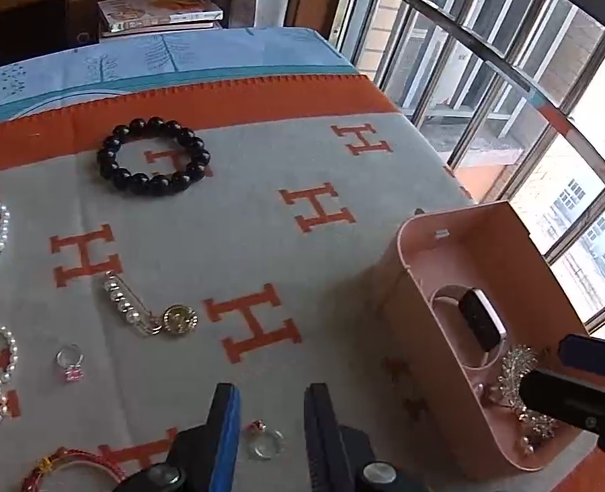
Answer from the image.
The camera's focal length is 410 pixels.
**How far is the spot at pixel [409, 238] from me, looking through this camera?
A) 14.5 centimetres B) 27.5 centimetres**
B) 27.5 centimetres

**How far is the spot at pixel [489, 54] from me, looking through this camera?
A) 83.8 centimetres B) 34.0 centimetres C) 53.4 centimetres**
C) 53.4 centimetres

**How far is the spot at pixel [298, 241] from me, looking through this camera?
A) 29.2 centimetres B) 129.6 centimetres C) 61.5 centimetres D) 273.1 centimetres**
A) 29.2 centimetres

